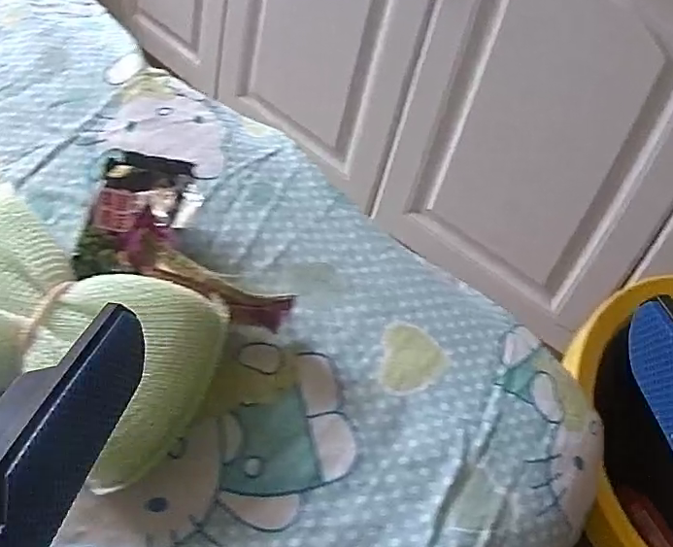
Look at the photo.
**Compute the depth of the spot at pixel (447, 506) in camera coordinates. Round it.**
Roughly 21 centimetres

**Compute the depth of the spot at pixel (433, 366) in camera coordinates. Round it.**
Roughly 26 centimetres

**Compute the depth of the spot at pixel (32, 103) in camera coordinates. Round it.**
Roughly 31 centimetres

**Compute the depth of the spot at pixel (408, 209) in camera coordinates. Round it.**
Roughly 92 centimetres

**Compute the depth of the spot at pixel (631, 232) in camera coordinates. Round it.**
Roughly 68 centimetres

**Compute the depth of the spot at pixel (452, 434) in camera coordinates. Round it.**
Roughly 23 centimetres

